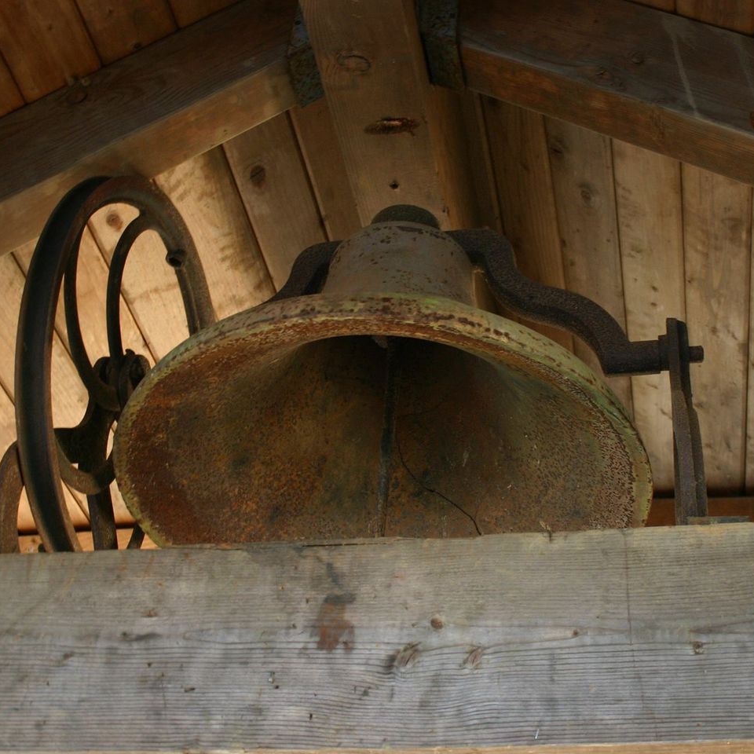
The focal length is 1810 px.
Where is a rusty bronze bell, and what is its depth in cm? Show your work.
Location: (332, 397)
Opposite edges: (16, 391), (694, 414)
Size in pixels = sqrt((694 - 16)**2 + (414 - 391)**2) = 678 px
Actual size ~ 88.0 cm
Depth = focal length * actual size / size in pixels = 1810 * 88.0 / 678 = 234.9 cm
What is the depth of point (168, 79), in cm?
284.5
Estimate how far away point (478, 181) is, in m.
3.298
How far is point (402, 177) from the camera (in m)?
2.952
